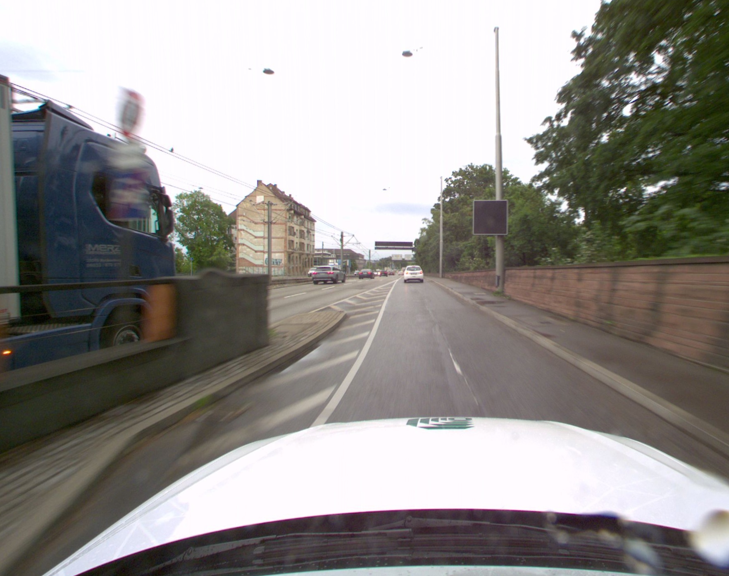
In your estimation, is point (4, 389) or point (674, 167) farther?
point (674, 167)

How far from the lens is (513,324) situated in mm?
9004

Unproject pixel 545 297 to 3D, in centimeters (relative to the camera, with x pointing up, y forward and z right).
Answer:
(-30, 1126, 546)

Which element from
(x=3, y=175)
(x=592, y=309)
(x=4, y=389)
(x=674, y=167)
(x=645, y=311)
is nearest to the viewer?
(x=4, y=389)

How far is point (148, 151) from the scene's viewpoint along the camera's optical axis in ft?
17.1

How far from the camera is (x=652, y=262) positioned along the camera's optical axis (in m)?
5.95

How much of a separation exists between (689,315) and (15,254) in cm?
881

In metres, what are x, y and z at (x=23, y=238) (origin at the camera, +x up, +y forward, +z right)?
(0.63, 5.76, -4.10)

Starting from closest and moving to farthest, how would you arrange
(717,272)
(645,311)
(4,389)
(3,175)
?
(4,389) < (717,272) < (3,175) < (645,311)

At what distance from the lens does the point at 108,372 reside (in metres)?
4.61

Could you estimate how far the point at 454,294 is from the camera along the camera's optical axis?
743 inches

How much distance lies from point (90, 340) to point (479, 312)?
911 centimetres

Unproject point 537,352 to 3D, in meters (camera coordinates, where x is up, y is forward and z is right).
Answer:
(-1.09, 6.45, 2.96)

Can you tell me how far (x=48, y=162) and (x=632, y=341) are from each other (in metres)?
9.11

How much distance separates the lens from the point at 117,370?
470 centimetres

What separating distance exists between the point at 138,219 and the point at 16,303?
6.07ft

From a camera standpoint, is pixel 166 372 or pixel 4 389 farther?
pixel 166 372

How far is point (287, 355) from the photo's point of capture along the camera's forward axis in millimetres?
7050

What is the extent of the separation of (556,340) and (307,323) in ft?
19.8

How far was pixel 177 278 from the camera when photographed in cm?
567

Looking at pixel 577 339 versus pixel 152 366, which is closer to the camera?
pixel 152 366

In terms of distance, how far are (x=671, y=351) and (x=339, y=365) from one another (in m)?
5.10

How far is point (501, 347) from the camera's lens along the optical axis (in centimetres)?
691
